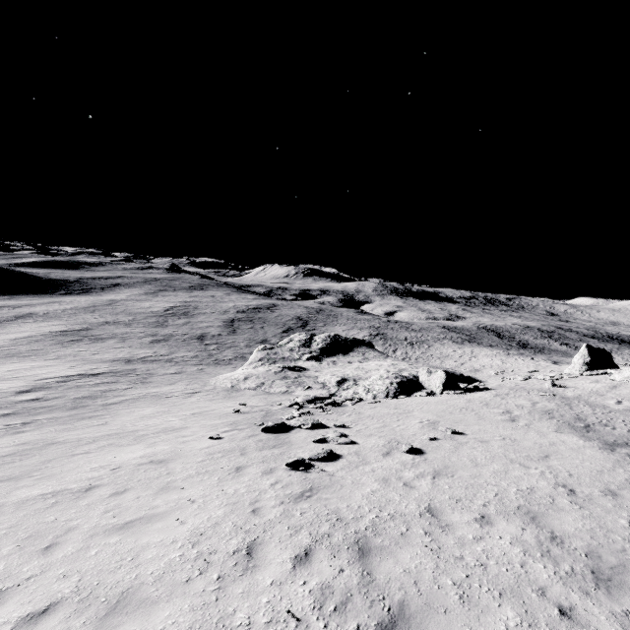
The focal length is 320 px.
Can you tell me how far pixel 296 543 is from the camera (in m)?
6.29

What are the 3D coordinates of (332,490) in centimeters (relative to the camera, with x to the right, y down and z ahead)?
(46, 473, 848)

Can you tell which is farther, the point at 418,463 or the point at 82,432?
the point at 82,432

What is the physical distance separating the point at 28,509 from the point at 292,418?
1072cm

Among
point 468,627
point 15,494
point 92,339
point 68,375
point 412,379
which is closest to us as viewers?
point 468,627

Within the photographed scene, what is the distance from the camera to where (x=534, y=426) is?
45.6 feet

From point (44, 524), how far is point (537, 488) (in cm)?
1223

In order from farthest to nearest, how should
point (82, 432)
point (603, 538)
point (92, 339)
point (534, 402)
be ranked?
point (92, 339) → point (534, 402) → point (82, 432) → point (603, 538)

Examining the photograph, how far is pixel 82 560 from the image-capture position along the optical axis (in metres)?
5.97

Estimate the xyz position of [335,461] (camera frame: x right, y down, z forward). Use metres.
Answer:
(0.68, 4.92, 10.60)

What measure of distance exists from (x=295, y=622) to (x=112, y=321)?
7627 centimetres

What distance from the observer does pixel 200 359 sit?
146 feet

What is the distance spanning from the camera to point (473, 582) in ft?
17.3

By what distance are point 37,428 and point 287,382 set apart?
1803 cm

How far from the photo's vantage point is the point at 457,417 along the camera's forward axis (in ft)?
51.4

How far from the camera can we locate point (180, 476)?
970 centimetres

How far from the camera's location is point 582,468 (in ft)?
31.6

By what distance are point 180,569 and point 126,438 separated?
10189 mm

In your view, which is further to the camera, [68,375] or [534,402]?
[68,375]

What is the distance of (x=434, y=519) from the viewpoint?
7062 millimetres

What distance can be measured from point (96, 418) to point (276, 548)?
52.1ft

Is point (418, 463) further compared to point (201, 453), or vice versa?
point (201, 453)

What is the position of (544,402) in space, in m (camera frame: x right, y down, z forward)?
(13.32, 5.05, 18.25)
